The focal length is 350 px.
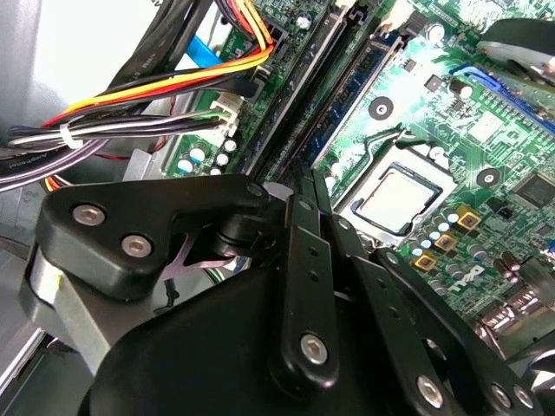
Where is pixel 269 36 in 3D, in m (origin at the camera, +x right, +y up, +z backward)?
(-0.003, 0.063, -0.127)

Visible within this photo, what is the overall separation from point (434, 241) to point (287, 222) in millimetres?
134

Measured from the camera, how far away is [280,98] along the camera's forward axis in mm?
161

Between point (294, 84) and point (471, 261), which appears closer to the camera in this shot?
point (294, 84)

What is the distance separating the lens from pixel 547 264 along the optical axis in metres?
0.214

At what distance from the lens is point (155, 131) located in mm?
130

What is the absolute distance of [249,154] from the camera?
173mm

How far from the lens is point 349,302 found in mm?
94

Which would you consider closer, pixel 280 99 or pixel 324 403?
pixel 324 403

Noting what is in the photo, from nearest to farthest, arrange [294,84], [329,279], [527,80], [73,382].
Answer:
[329,279]
[527,80]
[294,84]
[73,382]

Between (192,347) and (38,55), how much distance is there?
0.626 feet

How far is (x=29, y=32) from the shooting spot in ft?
0.565

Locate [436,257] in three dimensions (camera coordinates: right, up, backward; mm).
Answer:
(101, -33, -216)

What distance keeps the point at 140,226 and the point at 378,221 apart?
151mm

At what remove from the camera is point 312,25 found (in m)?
0.146

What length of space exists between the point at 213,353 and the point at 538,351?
20.2cm

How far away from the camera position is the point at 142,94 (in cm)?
11.7

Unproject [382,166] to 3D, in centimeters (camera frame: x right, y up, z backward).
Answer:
(5.6, 2.0, -18.2)

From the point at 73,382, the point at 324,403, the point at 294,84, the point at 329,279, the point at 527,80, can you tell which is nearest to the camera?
the point at 324,403

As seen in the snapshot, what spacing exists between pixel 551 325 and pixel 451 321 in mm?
162

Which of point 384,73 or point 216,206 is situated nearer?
point 216,206

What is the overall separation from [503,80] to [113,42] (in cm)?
18.1

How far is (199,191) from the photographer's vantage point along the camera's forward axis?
103 mm
